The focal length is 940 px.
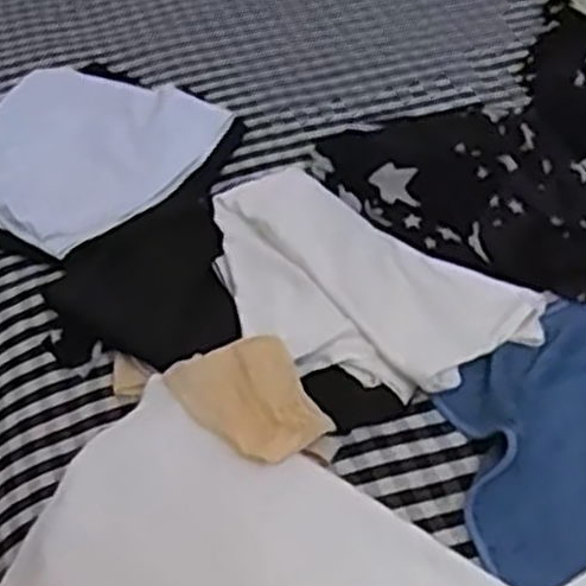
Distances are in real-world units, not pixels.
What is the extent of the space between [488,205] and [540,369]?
0.617ft

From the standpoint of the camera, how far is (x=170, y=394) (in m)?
0.705

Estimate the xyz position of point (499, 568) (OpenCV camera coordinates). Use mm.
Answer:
(138, 186, 644)

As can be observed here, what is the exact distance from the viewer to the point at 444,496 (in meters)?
0.690

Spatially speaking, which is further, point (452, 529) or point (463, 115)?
point (463, 115)

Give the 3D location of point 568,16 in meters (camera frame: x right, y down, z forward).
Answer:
(0.329, -0.333, 1.166)

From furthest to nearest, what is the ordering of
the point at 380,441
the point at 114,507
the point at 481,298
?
the point at 481,298 → the point at 380,441 → the point at 114,507

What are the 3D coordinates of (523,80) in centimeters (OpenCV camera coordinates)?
(25.3, -23.5, 106.6)

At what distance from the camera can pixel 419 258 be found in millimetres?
864

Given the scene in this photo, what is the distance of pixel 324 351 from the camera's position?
2.439 feet

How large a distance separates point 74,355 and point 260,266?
0.580ft

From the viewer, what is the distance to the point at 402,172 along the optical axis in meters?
0.923

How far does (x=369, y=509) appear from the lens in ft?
2.195

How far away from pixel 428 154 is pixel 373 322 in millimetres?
242

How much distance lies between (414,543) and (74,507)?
242 mm

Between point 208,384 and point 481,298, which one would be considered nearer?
point 208,384

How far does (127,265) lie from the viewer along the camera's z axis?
0.832 m

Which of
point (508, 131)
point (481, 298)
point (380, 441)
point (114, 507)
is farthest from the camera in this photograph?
point (508, 131)

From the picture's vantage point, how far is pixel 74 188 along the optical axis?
97.4 centimetres

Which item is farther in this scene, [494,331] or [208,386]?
[494,331]

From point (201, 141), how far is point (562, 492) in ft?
1.622

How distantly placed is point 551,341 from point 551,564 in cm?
20.1

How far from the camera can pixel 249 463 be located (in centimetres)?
66.8
